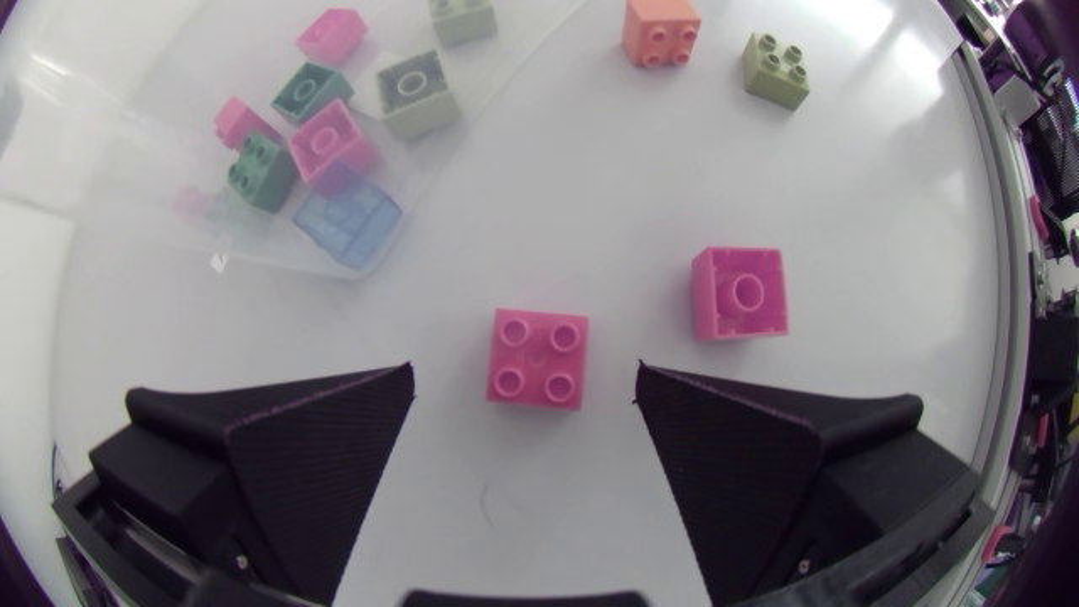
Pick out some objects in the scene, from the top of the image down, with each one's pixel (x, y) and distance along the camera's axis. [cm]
pale green toy block: [454, 21], 17.9 cm
pink toy block: [654, 32], 13.8 cm
pink toy block: [336, 32], 16.5 cm
pale green toy block: [774, 71], 13.6 cm
olive green toy block: [314, 86], 15.6 cm
pale green toy block: [417, 98], 14.5 cm
pink toy block: [235, 120], 14.4 cm
pink toy block: [331, 135], 14.5 cm
olive green toy block: [265, 172], 14.8 cm
blue toy block: [353, 225], 13.7 cm
pink toy block: [737, 292], 12.0 cm
pink toy block: [535, 358], 12.1 cm

